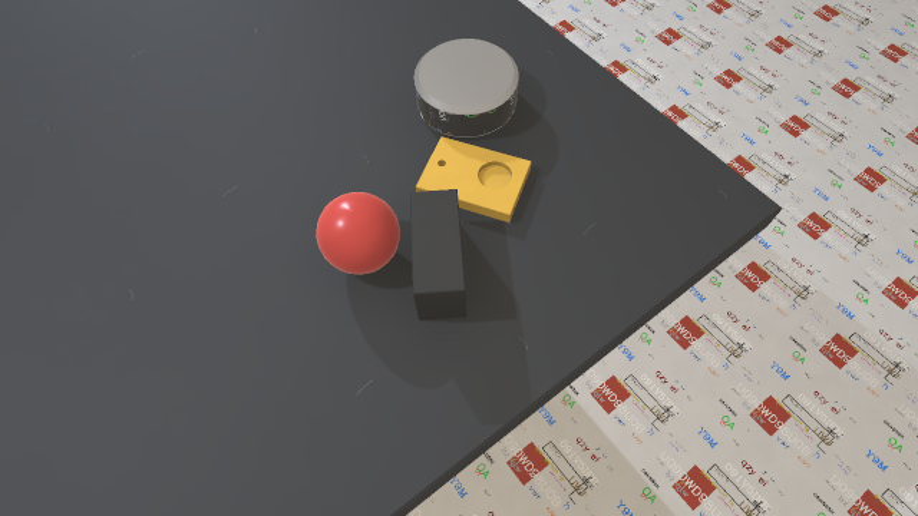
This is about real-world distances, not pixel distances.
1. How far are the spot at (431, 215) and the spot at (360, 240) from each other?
around 5 centimeters
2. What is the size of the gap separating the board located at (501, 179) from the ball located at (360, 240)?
around 4 centimeters
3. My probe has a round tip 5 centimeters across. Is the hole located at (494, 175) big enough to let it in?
nope
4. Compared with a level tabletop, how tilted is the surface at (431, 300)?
around 89 degrees
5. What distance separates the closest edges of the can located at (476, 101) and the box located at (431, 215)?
around 8 centimeters
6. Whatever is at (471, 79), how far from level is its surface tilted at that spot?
around 0 degrees
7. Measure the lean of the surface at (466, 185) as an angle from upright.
around 90 degrees
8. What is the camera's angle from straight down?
around 29 degrees
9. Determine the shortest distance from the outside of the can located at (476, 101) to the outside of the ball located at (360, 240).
around 10 centimeters
